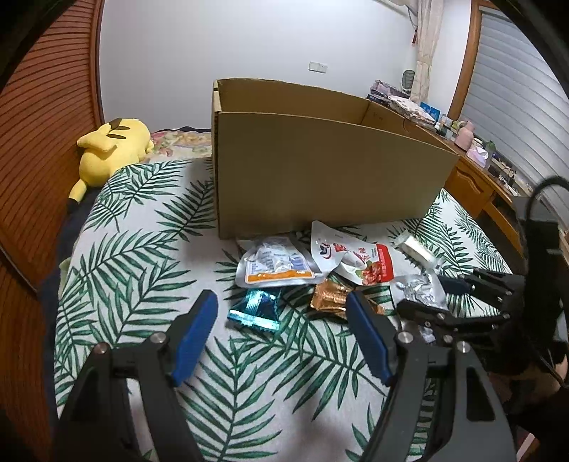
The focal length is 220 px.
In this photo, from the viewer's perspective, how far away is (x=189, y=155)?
0.889 meters

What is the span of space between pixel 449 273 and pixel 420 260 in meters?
0.063

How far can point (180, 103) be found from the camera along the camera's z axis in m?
1.480

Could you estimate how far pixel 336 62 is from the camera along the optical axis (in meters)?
1.515

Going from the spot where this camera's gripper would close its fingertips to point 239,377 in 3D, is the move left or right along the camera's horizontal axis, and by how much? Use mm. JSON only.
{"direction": "left", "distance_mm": 30}

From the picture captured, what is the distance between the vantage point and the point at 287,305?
0.174 m

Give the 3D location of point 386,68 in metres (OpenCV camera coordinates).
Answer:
(1.083, -1.746, 1.586)

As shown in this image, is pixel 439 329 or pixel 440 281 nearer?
pixel 439 329

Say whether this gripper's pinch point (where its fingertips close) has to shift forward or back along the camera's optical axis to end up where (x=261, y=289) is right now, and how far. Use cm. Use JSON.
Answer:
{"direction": "forward", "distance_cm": 2.5}

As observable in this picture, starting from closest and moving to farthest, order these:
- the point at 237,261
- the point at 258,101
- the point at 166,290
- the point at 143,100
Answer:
the point at 166,290, the point at 237,261, the point at 258,101, the point at 143,100

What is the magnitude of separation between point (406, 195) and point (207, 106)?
74.92 inches

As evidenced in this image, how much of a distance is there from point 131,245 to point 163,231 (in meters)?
0.039

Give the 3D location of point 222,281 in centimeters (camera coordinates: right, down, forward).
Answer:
(-5.1, 3.9, 17.9)

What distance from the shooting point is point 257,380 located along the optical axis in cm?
12.7

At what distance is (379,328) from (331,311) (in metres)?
0.092

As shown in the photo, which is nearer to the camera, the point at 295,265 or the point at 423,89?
the point at 295,265

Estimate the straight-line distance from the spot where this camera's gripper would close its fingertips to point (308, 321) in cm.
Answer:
5.4

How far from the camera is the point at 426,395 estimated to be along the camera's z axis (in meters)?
0.120

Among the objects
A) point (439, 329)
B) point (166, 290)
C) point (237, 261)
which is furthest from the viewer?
point (237, 261)

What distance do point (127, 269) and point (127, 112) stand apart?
2.032 metres

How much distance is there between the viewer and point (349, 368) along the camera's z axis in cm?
14.0

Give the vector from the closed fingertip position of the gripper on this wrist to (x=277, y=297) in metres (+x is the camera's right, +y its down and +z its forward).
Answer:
(-0.003, 0.011, 0.026)

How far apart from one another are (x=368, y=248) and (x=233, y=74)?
1.893 metres

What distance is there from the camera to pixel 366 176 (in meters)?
0.198

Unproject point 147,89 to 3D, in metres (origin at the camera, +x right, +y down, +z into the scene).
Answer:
(-1.143, -1.228, 1.263)

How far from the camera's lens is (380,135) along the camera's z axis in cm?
16.2

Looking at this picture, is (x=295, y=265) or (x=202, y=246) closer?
(x=295, y=265)
